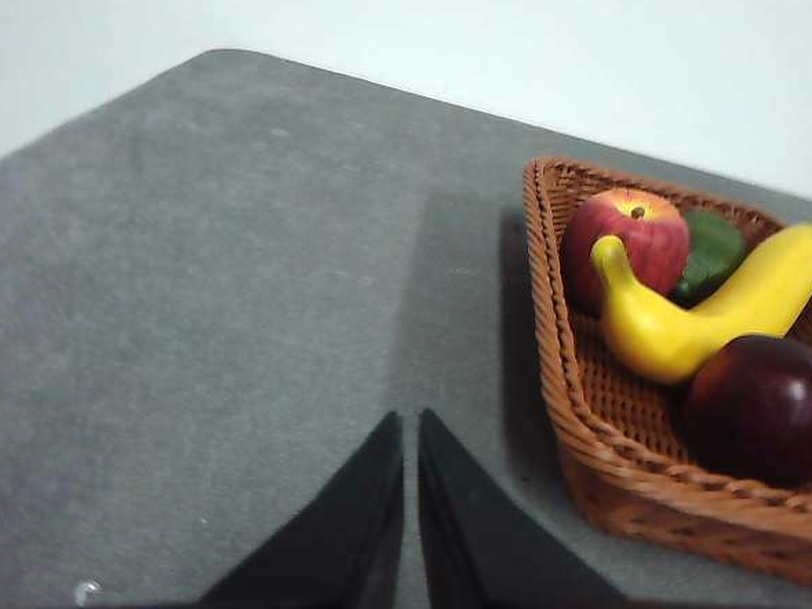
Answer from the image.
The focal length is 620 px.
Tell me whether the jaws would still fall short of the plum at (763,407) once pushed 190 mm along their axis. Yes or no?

no

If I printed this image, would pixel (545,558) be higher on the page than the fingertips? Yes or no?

No.

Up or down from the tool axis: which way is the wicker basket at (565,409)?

It's down.

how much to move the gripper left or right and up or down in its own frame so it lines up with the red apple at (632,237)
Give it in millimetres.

Shift 117 mm to the right and 26 mm down.

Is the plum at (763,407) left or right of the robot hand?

That's right.

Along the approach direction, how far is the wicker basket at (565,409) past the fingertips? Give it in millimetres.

88 mm.

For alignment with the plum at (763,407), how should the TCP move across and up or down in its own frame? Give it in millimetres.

To center the plum at (763,407) on the tool axis, the gripper moves 145 mm to the right and 71 mm down.

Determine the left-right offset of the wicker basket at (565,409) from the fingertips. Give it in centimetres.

My estimate is 5.4 cm to the right.

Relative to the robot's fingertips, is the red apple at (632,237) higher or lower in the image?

The red apple at (632,237) is higher in the image.

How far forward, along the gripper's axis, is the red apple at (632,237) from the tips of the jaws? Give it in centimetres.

About 21.8 cm along the axis.

